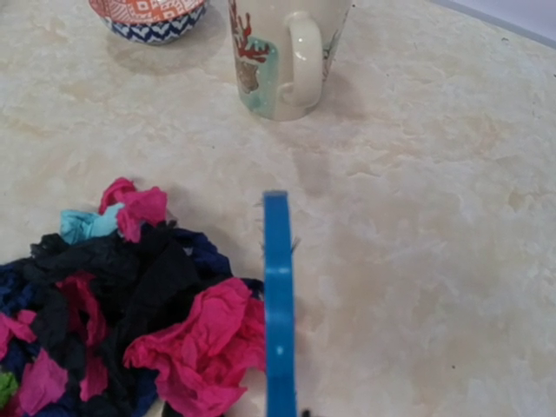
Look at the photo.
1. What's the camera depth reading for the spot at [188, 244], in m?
Approx. 0.30 m
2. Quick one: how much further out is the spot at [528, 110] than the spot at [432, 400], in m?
Approx. 0.13 m
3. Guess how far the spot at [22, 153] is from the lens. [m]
Approx. 0.35 m
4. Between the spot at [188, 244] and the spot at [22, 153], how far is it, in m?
Approx. 0.18 m
